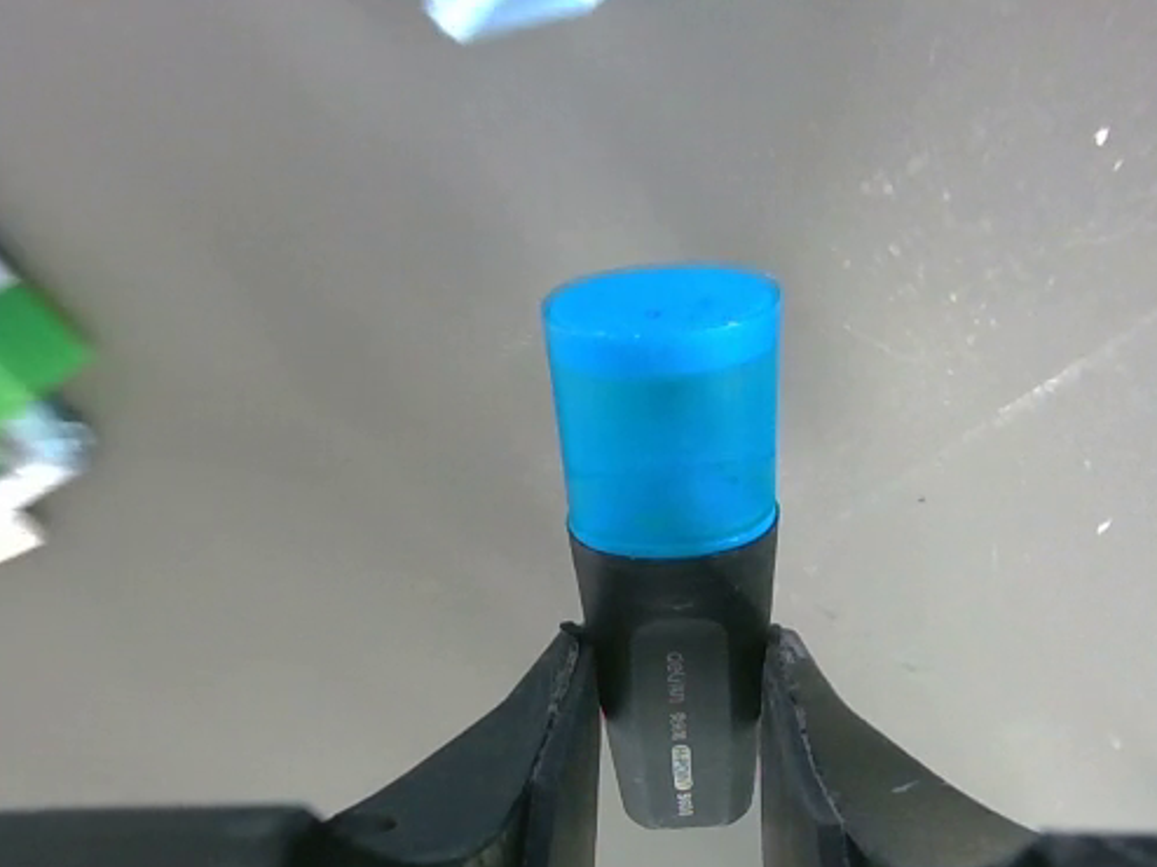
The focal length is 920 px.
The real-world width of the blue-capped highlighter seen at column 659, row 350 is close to three centimetres.
